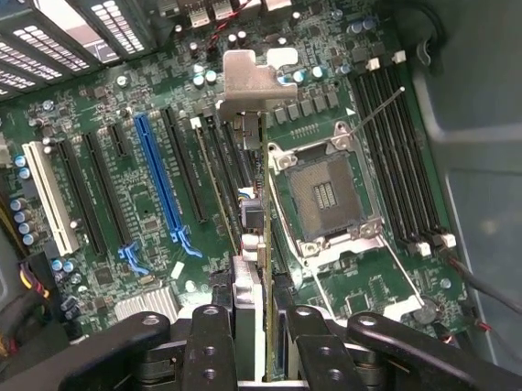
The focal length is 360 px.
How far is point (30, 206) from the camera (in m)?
0.273
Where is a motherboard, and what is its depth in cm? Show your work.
Pixel: (128, 180)
Endpoints: (48, 259), (425, 138)
Apparent size = √((425 − 48)² + (259 − 138)²) = 396 px
Real size ≈ 30.6 cm
Depth = focal length × real size ÷ apparent size = 360 × 30.6 ÷ 396 = 27.8 cm
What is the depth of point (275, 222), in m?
0.279
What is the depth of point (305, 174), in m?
0.277
